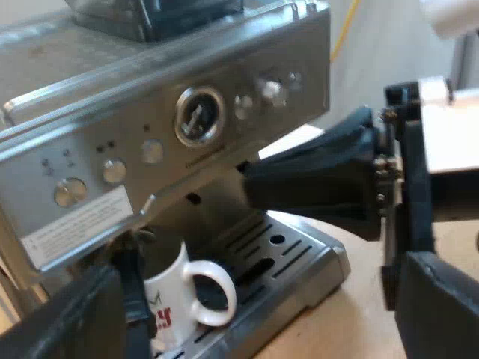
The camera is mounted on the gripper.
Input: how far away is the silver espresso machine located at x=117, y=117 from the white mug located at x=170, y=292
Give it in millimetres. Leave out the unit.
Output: 175
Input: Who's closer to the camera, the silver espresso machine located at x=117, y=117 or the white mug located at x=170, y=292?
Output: silver espresso machine
